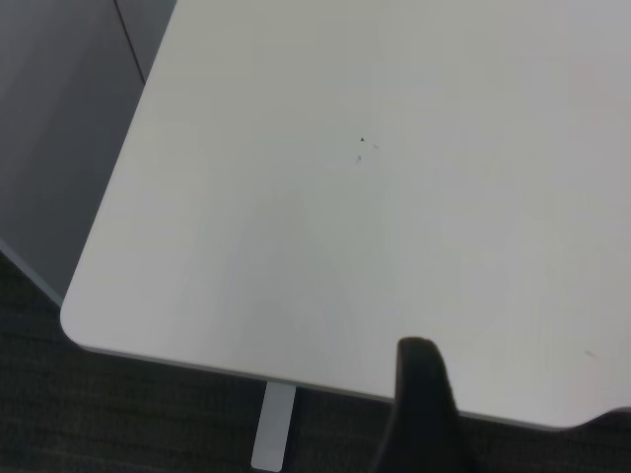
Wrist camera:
Operator: Tell which is farther away: the spot at pixel (262, 378) or the spot at pixel (200, 408).
Robot: spot at pixel (200, 408)
Operator: I need to know which of the spot at pixel (194, 420) and the spot at pixel (502, 202) is farther from the camera.
Robot: spot at pixel (194, 420)
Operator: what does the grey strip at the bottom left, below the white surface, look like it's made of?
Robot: Metal, by the look of it
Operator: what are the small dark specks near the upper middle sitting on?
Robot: The white tabletop
Operator: What's the range from the camera to the spot at pixel (136, 449), in centimeters?
Robot: 123.0
Operator: Checking: how far is the leg @ (274, 429) from my camera right now, in centimeters?
Robot: 121.8
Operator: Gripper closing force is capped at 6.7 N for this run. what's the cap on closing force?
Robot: 6.7 N
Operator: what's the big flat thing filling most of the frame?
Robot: It's a white tabletop with rounded corners.
